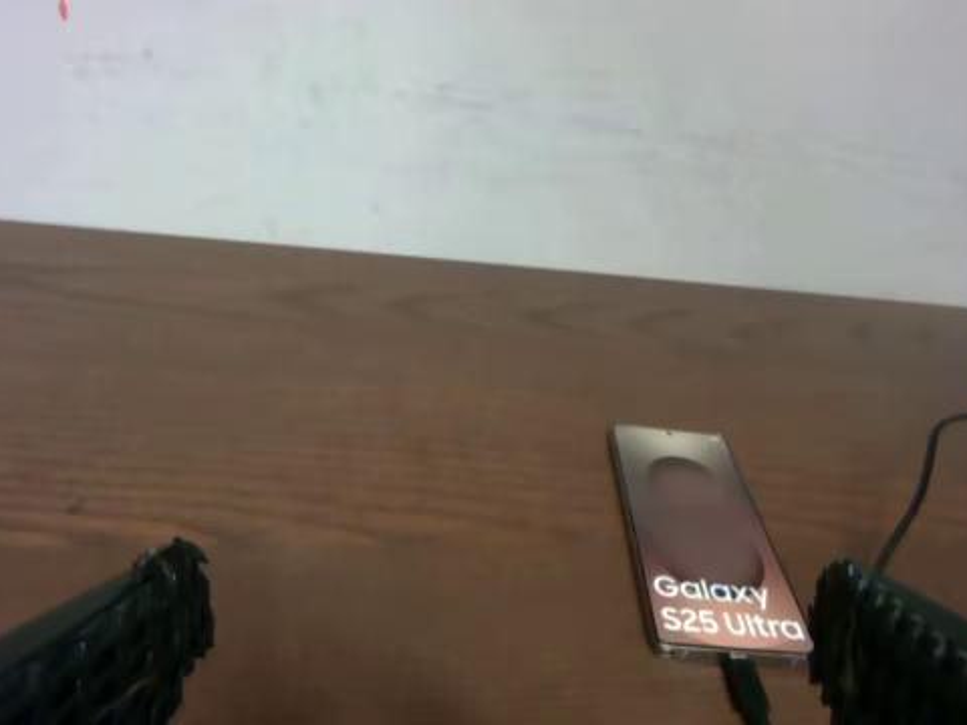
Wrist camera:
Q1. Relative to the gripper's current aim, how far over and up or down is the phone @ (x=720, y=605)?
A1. 98 mm right / 163 mm down

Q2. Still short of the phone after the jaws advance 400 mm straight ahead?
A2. No

